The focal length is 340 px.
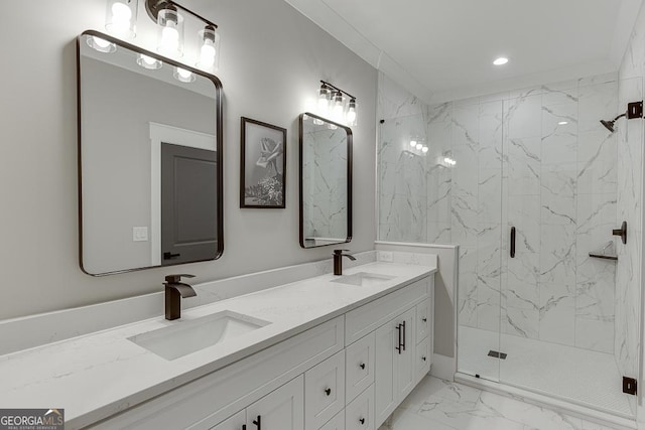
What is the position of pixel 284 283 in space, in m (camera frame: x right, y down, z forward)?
(-0.21, 0.38, 1.92)

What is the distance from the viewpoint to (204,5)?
1518mm

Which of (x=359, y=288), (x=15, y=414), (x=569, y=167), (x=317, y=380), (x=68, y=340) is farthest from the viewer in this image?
(x=569, y=167)

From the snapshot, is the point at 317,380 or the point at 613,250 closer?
the point at 317,380

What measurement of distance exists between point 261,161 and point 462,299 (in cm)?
213

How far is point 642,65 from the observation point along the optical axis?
195cm

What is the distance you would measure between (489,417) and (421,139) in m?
2.36

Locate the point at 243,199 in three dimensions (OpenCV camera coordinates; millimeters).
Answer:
(-396, -76, 1718)

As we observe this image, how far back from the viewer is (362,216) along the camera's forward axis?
2715 mm

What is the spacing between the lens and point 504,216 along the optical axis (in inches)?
120

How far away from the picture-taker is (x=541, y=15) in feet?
7.36

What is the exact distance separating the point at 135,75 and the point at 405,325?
1889 mm

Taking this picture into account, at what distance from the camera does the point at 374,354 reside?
175 cm

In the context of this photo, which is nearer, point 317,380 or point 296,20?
point 317,380

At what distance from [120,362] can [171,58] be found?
1.15m

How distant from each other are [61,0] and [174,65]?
391 millimetres

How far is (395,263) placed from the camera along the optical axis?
2729mm

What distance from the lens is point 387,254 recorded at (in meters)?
2.80

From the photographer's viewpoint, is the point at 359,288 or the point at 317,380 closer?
the point at 317,380

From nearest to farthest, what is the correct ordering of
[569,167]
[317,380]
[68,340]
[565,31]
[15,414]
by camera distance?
[15,414] < [68,340] < [317,380] < [565,31] < [569,167]

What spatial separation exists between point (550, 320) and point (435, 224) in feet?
4.14

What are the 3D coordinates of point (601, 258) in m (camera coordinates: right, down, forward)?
(2.25, 0.35, 2.77)

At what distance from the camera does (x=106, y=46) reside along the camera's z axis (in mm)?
1209
